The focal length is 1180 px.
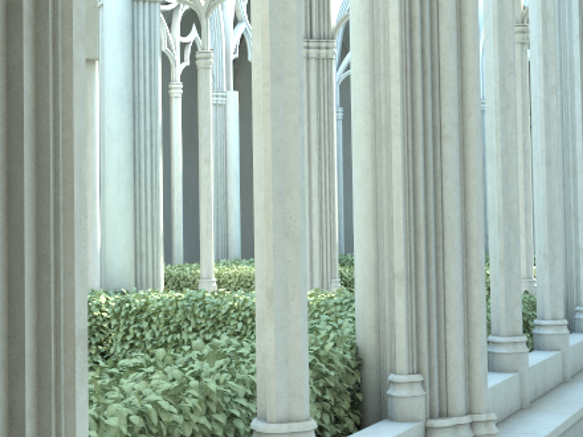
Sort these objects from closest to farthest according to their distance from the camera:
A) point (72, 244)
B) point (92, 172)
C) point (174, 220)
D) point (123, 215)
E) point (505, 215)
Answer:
point (72, 244) → point (505, 215) → point (123, 215) → point (92, 172) → point (174, 220)

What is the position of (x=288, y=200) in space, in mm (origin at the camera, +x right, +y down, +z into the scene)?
(-11, -66, 4304)

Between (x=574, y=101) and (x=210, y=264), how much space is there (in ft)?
26.3

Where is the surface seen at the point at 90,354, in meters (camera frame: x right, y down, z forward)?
(-1.85, 1.25, 10.98)

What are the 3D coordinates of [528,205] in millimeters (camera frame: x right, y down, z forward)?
(3018, -161, 14900)

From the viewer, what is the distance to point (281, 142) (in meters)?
4.30

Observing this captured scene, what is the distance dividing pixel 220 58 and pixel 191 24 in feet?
26.4

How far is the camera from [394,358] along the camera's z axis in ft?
18.4

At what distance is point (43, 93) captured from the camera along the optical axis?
8.46 ft

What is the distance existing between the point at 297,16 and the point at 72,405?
7.04 ft

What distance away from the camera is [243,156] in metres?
30.8

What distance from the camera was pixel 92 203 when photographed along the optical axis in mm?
17579

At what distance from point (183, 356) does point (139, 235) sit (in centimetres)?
608

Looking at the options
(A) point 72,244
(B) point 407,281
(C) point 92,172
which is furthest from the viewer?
(C) point 92,172

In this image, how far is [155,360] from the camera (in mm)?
5677

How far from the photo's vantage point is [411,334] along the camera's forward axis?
5.58 m

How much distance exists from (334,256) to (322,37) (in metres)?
3.00

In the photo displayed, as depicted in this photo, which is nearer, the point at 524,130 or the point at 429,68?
the point at 429,68

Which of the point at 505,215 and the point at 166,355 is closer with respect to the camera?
the point at 166,355

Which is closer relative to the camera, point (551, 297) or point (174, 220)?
point (551, 297)

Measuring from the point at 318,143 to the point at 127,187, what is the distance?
4775 mm

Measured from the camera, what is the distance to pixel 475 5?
5.73 metres

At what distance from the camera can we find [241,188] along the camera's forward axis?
1212 inches
